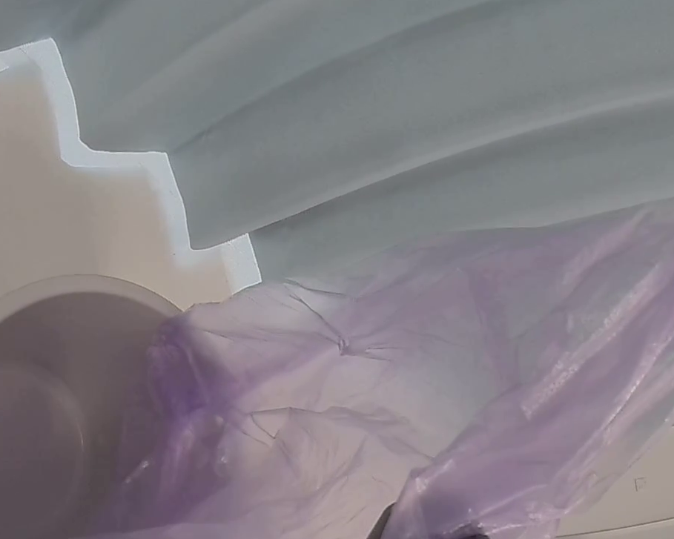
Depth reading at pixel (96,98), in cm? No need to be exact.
~42 cm.
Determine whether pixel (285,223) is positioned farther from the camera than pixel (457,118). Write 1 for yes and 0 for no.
1
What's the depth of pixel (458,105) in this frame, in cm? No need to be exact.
~39 cm.
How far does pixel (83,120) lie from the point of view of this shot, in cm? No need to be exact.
~44 cm.
